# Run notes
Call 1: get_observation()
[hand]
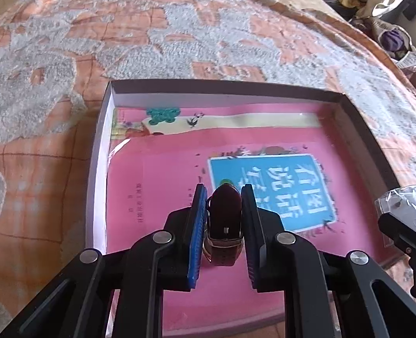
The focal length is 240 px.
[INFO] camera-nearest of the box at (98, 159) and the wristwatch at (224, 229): wristwatch
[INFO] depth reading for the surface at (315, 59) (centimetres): 39
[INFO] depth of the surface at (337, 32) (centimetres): 50
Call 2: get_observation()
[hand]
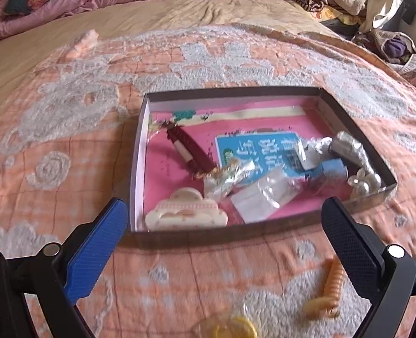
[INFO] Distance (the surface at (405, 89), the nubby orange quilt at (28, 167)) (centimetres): 83
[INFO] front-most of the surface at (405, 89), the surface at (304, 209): surface at (304, 209)
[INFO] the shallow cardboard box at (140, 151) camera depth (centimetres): 28
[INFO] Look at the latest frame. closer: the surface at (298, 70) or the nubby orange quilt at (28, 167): nubby orange quilt at (28, 167)
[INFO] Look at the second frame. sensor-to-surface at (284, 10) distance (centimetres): 94
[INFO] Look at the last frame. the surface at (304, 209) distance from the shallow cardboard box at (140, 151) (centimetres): 20
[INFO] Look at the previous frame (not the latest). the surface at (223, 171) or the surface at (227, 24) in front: surface at (223, 171)
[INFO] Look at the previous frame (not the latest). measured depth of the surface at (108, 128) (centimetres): 21
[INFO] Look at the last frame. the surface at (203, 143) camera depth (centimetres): 32
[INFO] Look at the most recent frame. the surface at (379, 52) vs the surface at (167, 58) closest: surface at (167, 58)
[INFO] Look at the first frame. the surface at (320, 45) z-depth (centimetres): 44
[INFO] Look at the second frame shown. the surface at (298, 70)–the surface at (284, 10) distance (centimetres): 73
